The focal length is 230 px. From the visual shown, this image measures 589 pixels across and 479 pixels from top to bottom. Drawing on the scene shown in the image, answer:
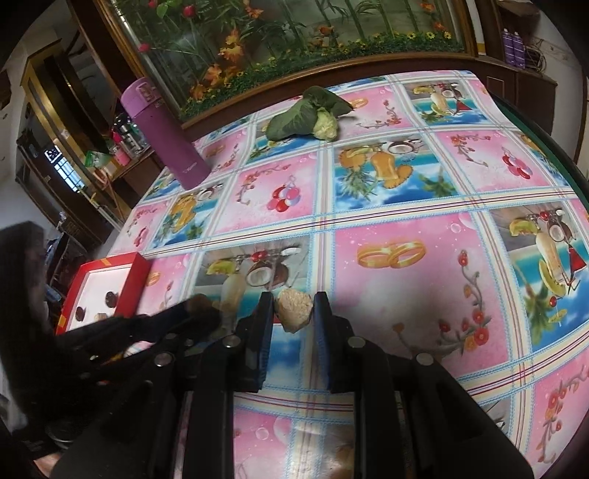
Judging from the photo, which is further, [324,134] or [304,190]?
[324,134]

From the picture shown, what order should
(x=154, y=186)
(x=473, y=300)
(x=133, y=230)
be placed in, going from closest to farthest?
(x=473, y=300) < (x=133, y=230) < (x=154, y=186)

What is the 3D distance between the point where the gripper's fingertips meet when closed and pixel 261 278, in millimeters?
65

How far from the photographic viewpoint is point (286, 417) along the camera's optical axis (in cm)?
11.2

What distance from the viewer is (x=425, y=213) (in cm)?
16.5

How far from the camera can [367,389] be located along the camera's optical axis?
5.3 centimetres

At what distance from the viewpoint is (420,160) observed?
20.6cm

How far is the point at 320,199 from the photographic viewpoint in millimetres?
223

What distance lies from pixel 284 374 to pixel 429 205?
0.577 ft

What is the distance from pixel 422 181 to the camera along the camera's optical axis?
187 millimetres

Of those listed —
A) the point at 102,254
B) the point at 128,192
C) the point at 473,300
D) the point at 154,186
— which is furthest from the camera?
the point at 102,254

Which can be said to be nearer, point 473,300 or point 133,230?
point 473,300

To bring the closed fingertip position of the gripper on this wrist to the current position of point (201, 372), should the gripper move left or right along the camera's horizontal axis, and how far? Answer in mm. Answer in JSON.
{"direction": "left", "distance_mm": 29}

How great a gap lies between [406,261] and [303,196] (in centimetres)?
12.7

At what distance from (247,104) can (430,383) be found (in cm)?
125.9

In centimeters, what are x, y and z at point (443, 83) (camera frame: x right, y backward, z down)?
(26.3, -25.2, -27.6)

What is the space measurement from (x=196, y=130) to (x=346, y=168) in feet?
4.16

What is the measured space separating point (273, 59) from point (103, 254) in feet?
10.74

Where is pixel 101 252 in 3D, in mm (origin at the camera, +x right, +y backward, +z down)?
(-2879, -2527, 144)

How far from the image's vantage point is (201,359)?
0.07m

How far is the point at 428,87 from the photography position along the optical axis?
0.26 m

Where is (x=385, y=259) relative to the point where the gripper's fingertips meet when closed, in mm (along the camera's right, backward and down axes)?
(68, -27, -25)

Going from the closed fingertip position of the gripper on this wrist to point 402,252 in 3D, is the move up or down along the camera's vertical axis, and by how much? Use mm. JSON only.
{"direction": "up", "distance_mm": 30}

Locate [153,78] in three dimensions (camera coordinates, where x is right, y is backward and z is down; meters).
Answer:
(-0.830, -0.896, -0.990)

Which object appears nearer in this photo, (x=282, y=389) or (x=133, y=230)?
(x=282, y=389)

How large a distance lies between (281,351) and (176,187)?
1.306 feet

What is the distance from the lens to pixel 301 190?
24.2 centimetres
